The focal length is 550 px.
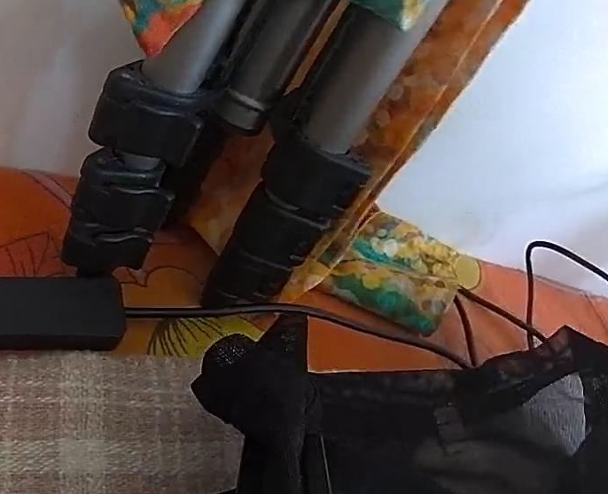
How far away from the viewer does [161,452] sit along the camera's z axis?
0.138 m

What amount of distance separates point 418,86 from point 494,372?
12.4 cm

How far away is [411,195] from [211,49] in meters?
0.158

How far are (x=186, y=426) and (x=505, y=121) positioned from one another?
0.629ft

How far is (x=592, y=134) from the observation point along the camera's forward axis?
0.258 m

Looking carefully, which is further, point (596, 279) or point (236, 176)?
point (596, 279)

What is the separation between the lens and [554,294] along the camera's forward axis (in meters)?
0.344

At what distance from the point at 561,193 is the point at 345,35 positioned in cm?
21.4

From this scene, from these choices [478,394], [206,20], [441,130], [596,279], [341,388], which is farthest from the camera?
[596,279]

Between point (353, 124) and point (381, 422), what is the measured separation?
0.102 metres

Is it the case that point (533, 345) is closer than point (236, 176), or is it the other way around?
point (236, 176)

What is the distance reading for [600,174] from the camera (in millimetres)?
284

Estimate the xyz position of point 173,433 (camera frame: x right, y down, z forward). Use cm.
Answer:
(-3.7, 5.2, 14.4)

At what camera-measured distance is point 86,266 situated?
0.155 m

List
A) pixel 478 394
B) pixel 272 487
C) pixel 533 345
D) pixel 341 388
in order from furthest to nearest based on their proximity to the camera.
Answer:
pixel 533 345 > pixel 478 394 > pixel 341 388 > pixel 272 487

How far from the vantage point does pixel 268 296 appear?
18.2cm

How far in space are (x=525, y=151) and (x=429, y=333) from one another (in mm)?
107

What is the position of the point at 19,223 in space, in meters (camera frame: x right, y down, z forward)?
(-0.101, -0.011, 0.176)

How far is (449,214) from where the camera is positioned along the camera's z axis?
27.9 centimetres

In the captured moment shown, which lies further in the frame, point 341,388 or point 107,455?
point 341,388

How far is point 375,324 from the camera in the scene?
0.219 meters

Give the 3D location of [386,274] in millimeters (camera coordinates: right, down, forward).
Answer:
(35, 11, 229)

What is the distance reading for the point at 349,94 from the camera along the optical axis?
136 mm
